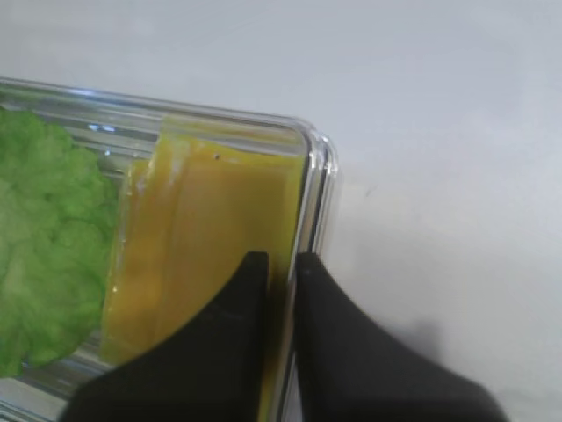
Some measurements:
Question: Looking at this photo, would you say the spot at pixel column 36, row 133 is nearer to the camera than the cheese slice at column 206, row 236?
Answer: No

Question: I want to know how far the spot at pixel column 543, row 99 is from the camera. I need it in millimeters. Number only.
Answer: 161

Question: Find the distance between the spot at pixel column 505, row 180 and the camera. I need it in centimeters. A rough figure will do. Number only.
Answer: 16

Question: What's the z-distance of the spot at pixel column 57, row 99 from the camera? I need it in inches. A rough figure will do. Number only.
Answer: 8

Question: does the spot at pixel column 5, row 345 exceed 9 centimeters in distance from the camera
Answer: Yes

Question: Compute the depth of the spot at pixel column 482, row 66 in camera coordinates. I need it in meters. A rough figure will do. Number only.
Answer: 0.17

